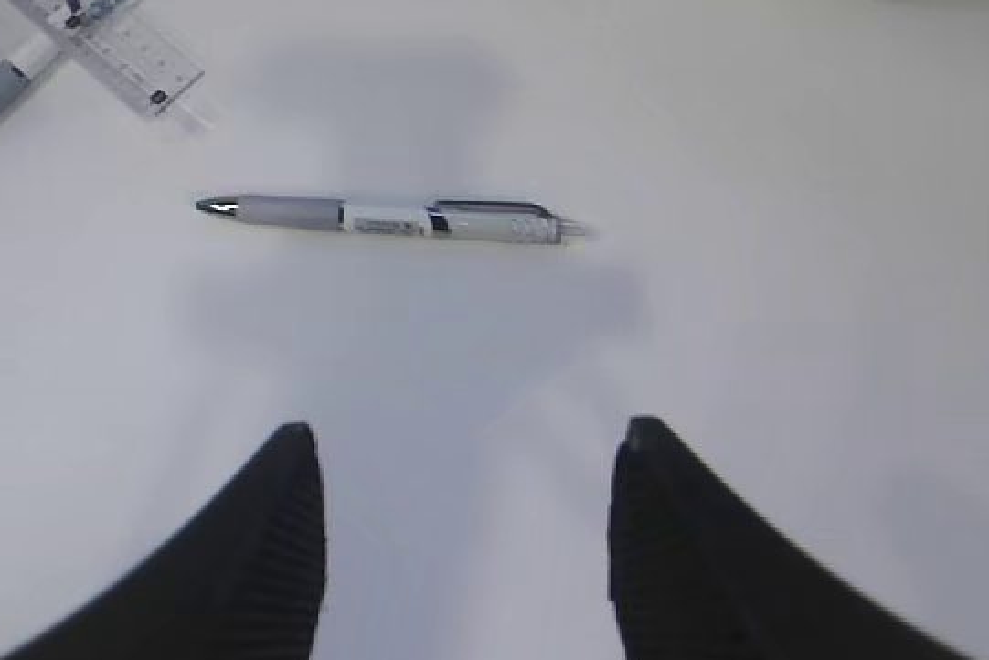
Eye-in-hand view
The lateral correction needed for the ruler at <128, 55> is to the left.
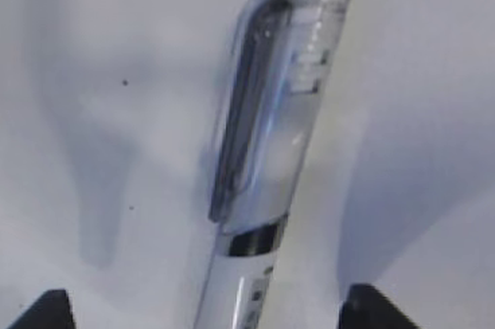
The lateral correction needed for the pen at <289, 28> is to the right.
